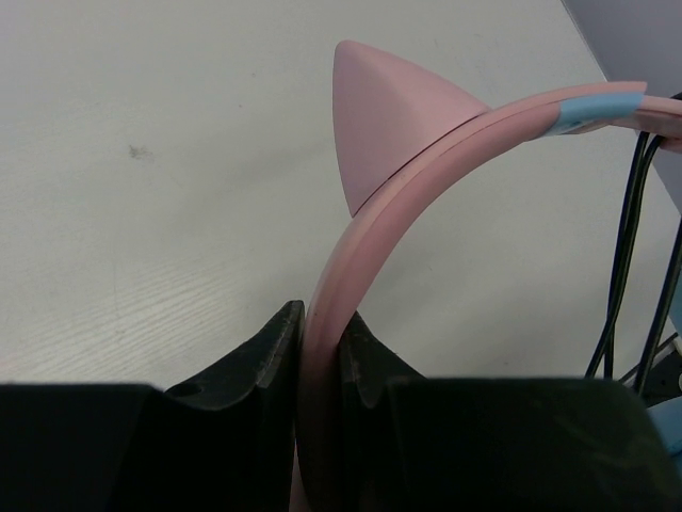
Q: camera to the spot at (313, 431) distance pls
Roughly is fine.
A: approximately 10 cm
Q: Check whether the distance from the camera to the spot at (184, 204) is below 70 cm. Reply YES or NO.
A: YES
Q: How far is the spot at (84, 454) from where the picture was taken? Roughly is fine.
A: approximately 3 cm
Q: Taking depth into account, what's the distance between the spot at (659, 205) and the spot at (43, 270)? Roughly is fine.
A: approximately 73 cm
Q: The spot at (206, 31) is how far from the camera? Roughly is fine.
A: approximately 42 cm
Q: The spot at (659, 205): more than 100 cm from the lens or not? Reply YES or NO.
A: NO
